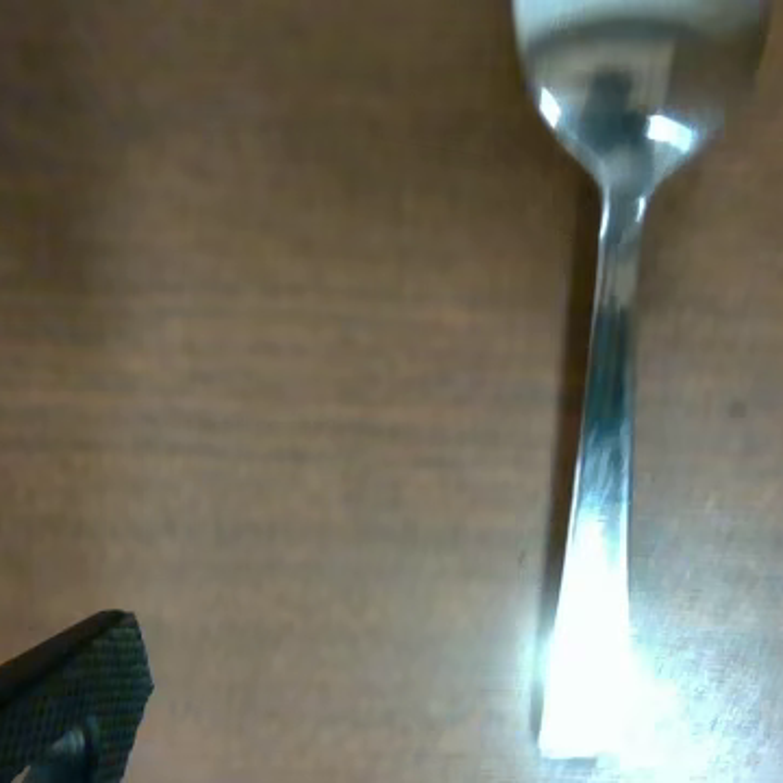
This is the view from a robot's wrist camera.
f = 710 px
my fingertips and the metal spoon located at (638, 64), less than 200 millimetres apart? (Y/N)
Y
